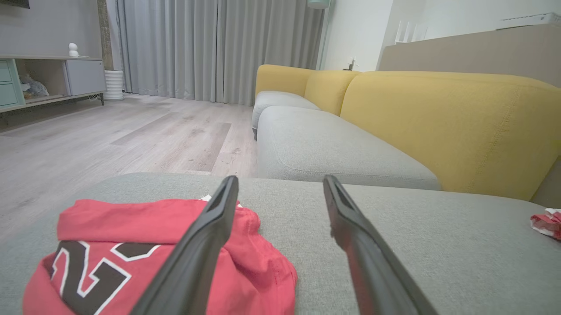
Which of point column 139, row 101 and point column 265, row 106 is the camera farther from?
Point column 139, row 101 sits farther back.
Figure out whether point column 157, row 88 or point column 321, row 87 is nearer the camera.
Point column 321, row 87 is nearer the lens.
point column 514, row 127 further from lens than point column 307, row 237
Yep.
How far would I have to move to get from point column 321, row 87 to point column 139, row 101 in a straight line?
My estimate is 8 ft.
